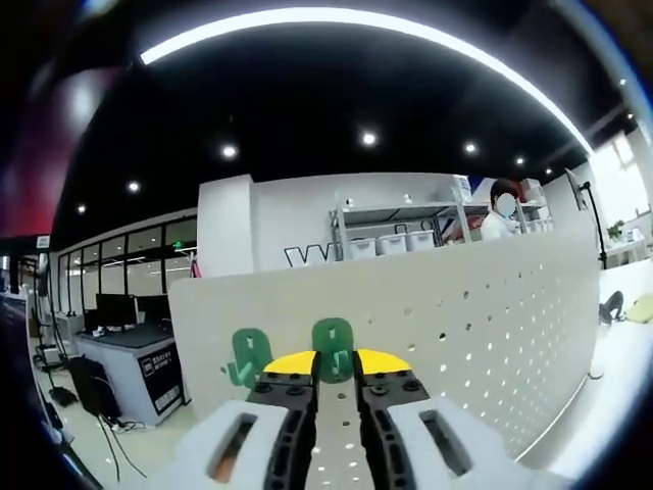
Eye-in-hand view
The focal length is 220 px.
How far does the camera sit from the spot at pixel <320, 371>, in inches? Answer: From where the picture was taken, the spot at pixel <320, 371> is about 5 inches away.
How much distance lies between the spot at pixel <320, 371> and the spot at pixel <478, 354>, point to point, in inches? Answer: The distance separating the spot at pixel <320, 371> and the spot at pixel <478, 354> is roughly 5 inches.
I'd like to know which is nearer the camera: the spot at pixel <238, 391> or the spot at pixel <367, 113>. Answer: In this photo, of the spot at pixel <238, 391> and the spot at pixel <367, 113>, the one closer to the camera is the spot at pixel <238, 391>.
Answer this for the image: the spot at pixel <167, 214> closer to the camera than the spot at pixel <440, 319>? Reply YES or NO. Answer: NO
